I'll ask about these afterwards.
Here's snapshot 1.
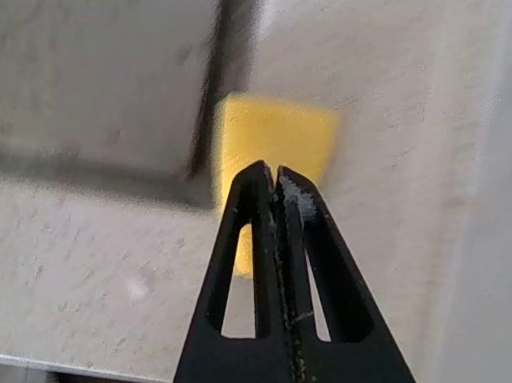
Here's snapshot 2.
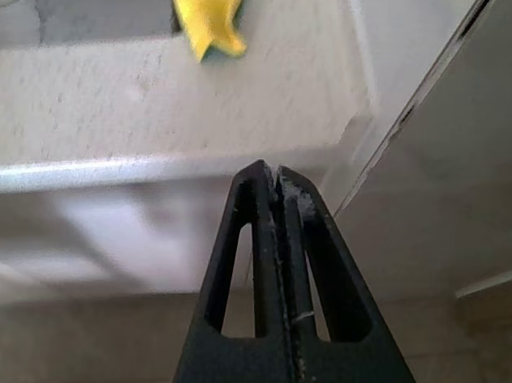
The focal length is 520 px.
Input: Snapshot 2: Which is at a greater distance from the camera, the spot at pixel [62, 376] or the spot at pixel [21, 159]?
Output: The spot at pixel [62, 376]
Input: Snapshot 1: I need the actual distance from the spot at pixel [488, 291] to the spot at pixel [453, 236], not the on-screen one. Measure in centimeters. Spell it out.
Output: Four centimetres
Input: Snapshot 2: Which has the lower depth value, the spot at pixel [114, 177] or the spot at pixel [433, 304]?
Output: The spot at pixel [114, 177]
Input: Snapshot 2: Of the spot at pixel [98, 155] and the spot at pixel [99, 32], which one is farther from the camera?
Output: The spot at pixel [99, 32]
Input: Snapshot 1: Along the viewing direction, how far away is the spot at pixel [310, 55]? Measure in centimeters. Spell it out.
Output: Thirty-one centimetres
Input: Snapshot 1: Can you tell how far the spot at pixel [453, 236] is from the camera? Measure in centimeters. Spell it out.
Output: Thirty centimetres
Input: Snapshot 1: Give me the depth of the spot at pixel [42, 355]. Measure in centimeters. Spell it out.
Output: Twenty-eight centimetres
